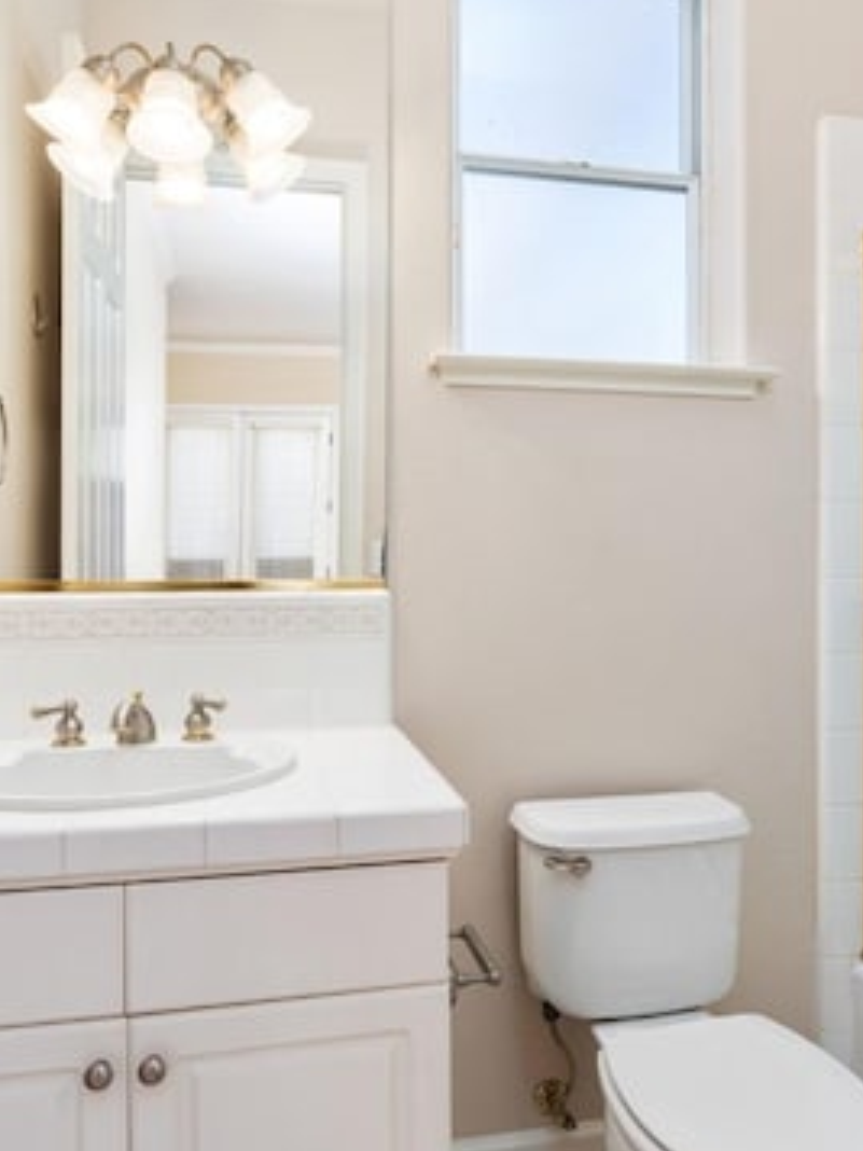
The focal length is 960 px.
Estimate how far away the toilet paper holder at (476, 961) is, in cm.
169.7
